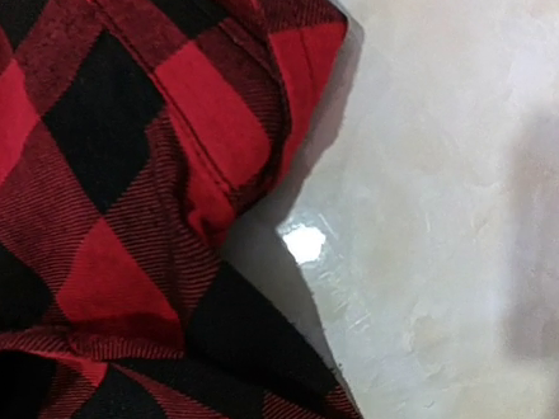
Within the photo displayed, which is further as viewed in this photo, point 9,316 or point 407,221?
point 9,316

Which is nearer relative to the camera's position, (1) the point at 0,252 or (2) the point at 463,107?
(2) the point at 463,107

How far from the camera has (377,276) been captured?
96mm

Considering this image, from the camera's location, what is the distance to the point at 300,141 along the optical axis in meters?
0.094

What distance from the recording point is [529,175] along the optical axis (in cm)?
8.5

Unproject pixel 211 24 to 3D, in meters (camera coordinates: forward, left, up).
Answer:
(0.097, 0.015, 0.044)

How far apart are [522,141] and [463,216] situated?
0.022m

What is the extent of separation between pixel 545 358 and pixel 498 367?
0.011 m

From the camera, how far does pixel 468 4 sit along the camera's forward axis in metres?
0.090

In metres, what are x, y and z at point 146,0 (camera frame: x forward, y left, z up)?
(0.102, 0.034, 0.056)

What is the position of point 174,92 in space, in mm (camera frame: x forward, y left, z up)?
(94, 23, 27)

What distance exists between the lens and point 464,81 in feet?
0.298

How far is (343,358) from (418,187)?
43mm

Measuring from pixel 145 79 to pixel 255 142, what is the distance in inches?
1.40

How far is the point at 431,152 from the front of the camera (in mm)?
93

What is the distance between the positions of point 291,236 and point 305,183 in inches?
0.52

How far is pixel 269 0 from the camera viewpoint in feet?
0.283

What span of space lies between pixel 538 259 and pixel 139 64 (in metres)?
0.104

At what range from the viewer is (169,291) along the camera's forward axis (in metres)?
0.099

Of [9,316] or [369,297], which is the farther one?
[9,316]

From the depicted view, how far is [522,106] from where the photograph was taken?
86 mm
